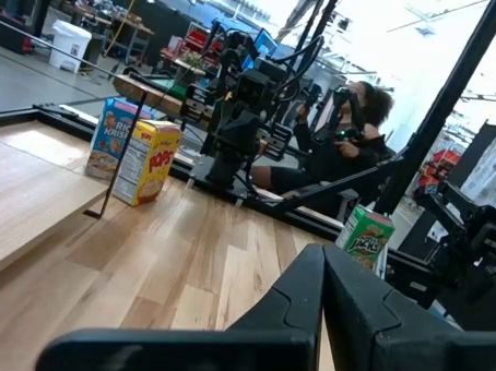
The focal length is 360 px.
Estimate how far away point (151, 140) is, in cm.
51.7
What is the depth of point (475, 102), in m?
4.246
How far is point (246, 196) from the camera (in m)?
0.756
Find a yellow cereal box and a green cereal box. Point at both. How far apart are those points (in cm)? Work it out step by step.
Yellow cereal box: pixel (149, 157), depth ~ 52.7 cm
Green cereal box: pixel (362, 240), depth ~ 67.6 cm
Gap in the image plane ~ 37.5 cm
Depth gap = 67.6 - 52.7 = 14.9 cm
Total distance = sqrt(gap in the image plane**2 + depth gap**2) = sqrt(37.5**2 + 14.9**2) = 40.4 cm
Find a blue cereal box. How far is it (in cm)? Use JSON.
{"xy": [109, 136], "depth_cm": 55.3}
